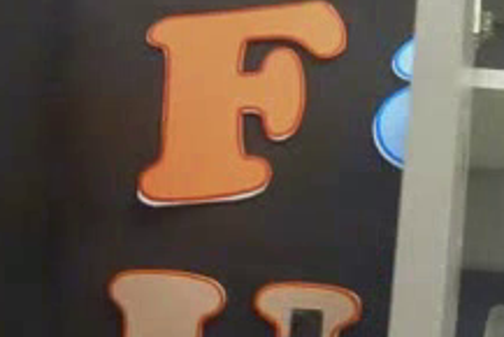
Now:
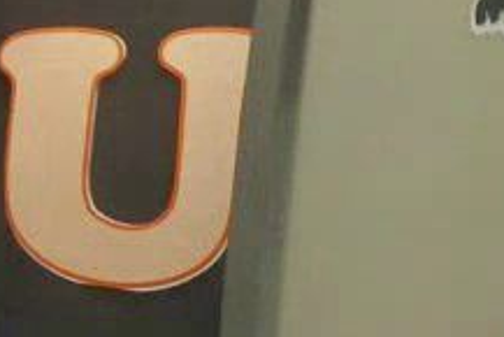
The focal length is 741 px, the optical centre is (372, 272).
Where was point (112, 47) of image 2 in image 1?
[213, 293]
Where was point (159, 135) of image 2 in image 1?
out of view
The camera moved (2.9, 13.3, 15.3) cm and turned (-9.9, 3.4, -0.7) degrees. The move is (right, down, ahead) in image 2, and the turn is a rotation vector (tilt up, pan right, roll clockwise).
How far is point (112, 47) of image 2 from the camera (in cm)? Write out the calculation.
In image 1: (213, 293)
Lens distortion: too large to triangulate
Depth ≈ 73.4 cm
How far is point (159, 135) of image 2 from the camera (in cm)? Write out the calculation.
In image 1: out of view, so can't triangulate
Depth ≈ 74.3 cm
